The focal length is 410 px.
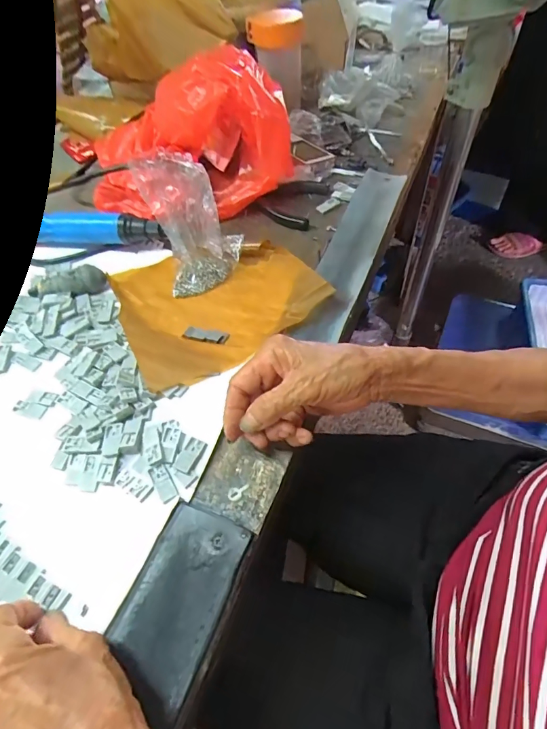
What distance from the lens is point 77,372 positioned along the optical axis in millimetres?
375

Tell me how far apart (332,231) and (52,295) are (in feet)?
1.06

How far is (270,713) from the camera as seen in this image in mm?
326

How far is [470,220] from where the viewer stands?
1.61m

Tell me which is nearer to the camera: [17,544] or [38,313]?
[17,544]

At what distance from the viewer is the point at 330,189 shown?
1.780ft

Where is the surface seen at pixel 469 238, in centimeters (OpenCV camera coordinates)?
(73.8, -47.5, 154.6)

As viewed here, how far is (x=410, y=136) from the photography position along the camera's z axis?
61.9cm

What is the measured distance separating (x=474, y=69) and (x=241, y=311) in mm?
530

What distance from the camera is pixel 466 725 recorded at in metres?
0.24

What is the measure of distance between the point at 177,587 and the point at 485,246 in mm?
1584

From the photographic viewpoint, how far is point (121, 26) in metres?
0.68

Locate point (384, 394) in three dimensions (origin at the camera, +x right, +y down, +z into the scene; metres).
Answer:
(0.081, 0.022, 0.299)

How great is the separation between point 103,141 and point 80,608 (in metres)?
0.61

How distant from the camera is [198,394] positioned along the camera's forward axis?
1.158 feet

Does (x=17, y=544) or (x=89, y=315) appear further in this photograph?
(x=89, y=315)

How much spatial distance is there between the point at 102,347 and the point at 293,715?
34.8cm

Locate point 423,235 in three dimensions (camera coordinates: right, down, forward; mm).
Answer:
(430, -371, 1178)

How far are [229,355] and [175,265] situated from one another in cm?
15.3

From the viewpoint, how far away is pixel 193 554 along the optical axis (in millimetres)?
270

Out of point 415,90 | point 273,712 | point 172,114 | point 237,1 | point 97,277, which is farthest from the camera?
point 237,1

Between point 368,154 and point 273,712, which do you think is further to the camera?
point 368,154

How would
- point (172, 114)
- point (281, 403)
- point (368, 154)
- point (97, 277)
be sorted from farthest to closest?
1. point (368, 154)
2. point (172, 114)
3. point (97, 277)
4. point (281, 403)
